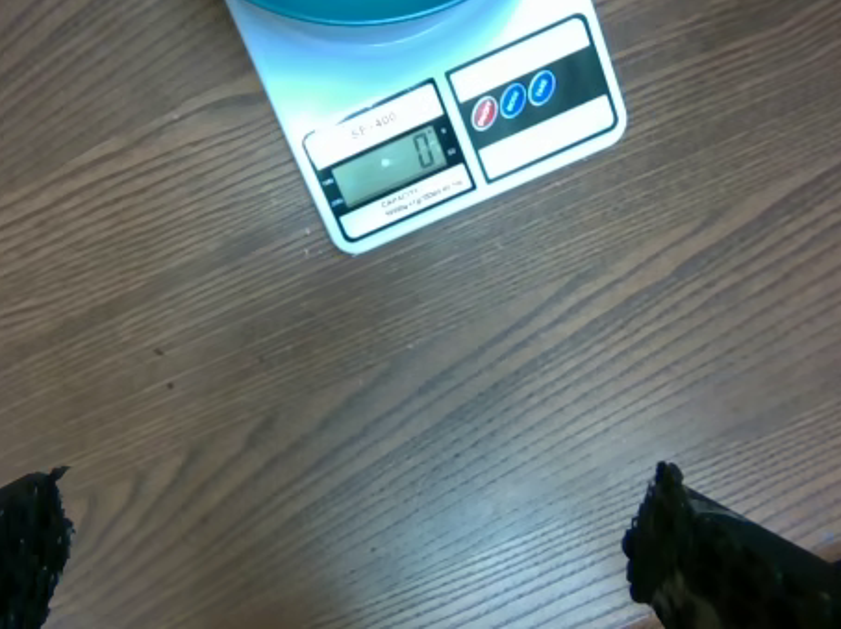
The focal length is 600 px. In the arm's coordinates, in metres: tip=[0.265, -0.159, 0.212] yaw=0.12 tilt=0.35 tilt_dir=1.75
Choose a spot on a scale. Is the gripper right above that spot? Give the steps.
Scale: pixel (436, 108)
Spot straight below the gripper: (368, 318)
Offset right in the image: about 0.030 m
Offset up in the image: about 0.102 m
Image right, in the arm's axes = (cos(yaw), sin(yaw)) = (cos(0.12), sin(0.12)) = (0.993, 0.120)
Image up, in the arm's axes = (-sin(yaw), cos(yaw)) = (-0.120, 0.993)
Move = offset right * image right + offset up * image up = 0.030 * (0.993, 0.120) + 0.102 * (-0.120, 0.993) = (0.018, 0.105) m
Goal = tip + move = (0.265, -0.159) + (0.018, 0.105) = (0.283, -0.054) m
Distance to move = sqrt(0.018^2 + 0.105^2) = 0.107 m
Lined up (within 0.02 m)? 0.107 >= 0.02, so no
